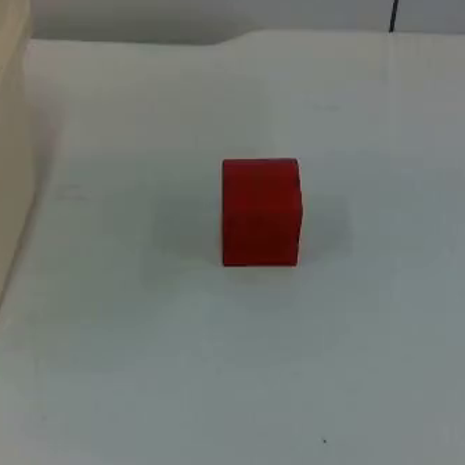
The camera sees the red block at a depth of 20.5 inches.
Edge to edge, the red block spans 1.9 inches.
